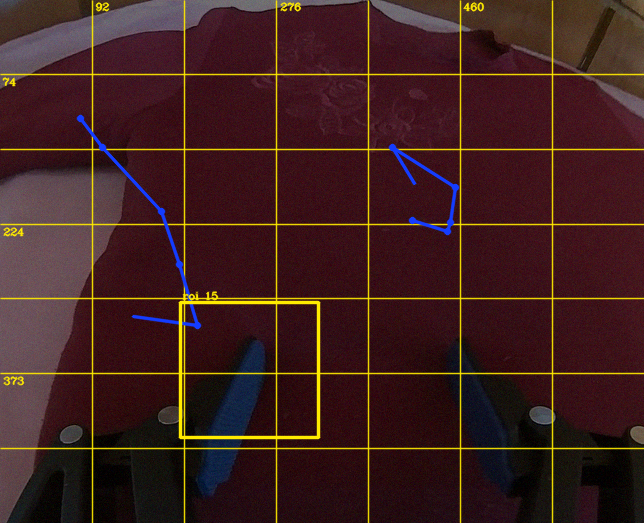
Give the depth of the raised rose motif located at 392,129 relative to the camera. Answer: 16.7 cm.
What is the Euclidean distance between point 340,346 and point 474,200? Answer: 8.8 cm.
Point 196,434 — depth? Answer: 7.0 cm.
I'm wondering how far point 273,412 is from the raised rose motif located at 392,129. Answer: 13.6 cm.
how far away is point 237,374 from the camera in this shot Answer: 9.0 cm.
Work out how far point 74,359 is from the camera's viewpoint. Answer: 9.9 cm.
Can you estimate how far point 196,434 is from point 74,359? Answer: 6.2 cm.
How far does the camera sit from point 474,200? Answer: 14.8 cm.
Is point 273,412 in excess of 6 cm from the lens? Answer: Yes.
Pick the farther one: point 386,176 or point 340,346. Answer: Point 386,176.
